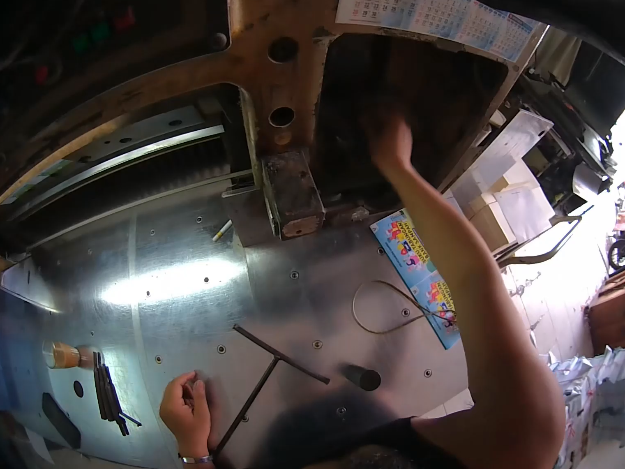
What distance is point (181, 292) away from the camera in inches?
17.20

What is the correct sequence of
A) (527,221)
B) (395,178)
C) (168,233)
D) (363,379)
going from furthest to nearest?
1. (527,221)
2. (168,233)
3. (395,178)
4. (363,379)

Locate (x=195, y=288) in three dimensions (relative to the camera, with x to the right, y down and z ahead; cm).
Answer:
(-22.4, 10.3, 44.3)

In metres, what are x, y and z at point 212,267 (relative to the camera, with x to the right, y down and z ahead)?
(-0.193, 0.064, 0.463)

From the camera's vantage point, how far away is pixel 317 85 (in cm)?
25.9

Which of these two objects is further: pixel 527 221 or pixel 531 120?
pixel 527 221

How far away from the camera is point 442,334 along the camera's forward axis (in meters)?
0.43

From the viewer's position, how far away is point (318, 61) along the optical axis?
227 mm

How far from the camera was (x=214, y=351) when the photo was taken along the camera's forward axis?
397 mm

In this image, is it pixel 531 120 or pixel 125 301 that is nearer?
pixel 531 120

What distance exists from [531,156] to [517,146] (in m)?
1.07

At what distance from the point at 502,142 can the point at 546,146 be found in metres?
1.10

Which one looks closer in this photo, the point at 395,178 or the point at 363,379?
the point at 363,379

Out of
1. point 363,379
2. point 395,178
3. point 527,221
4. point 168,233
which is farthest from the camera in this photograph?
point 527,221

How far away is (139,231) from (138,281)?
0.375 ft

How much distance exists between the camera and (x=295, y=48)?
20.6 centimetres

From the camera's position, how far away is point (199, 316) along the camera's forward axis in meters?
0.42

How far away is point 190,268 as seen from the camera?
0.46 meters

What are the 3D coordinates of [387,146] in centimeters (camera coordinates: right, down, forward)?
(12.5, -14.8, 39.5)

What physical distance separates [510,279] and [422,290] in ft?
4.34

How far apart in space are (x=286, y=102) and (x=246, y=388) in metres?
0.44

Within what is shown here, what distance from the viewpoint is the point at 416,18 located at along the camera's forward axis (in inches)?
7.24

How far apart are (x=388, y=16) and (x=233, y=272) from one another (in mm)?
468
